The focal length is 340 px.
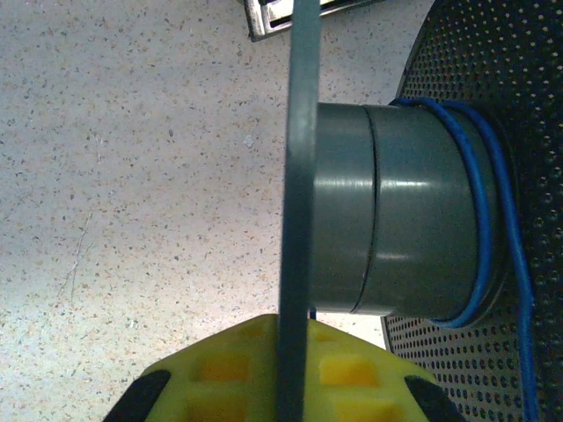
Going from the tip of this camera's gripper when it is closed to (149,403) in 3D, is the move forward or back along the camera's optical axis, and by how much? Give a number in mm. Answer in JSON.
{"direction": "back", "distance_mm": 37}

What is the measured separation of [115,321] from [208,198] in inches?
5.30

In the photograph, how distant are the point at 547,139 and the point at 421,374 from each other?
0.065 metres

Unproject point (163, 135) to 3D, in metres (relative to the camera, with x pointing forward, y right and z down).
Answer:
(0.278, -0.096, -0.061)

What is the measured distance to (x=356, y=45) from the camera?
0.289 meters

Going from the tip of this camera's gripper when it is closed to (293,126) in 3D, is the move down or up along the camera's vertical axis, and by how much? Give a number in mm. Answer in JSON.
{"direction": "up", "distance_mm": 43}

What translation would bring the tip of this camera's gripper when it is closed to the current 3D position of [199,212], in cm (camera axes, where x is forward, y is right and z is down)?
(19.9, -7.1, -3.3)

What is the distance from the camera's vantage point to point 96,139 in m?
0.272

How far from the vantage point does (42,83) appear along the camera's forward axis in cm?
26.1

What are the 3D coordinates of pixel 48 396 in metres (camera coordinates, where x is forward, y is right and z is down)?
(0.297, -0.204, 0.164)

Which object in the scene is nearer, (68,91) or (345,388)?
(345,388)

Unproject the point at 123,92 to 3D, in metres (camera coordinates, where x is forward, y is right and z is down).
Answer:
(0.270, -0.125, -0.093)

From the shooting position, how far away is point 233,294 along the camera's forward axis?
0.306 metres

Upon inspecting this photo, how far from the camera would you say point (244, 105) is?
284mm

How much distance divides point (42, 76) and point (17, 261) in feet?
0.492

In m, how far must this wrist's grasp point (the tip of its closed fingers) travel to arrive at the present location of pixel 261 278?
0.217

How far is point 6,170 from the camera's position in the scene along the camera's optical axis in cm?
26.6

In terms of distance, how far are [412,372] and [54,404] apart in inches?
13.95

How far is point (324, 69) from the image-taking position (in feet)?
0.945

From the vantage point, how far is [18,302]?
28.2 centimetres

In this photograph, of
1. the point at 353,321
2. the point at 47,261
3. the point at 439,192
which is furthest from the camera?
the point at 353,321

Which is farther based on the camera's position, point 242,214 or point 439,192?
point 242,214

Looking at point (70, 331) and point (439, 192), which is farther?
point (70, 331)

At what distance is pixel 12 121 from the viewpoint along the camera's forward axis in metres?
0.262

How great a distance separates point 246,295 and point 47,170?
0.633 feet

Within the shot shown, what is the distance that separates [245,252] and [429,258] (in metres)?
0.213

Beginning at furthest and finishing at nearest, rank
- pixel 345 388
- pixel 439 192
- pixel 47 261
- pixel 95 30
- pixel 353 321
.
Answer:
pixel 353 321 → pixel 47 261 → pixel 95 30 → pixel 439 192 → pixel 345 388
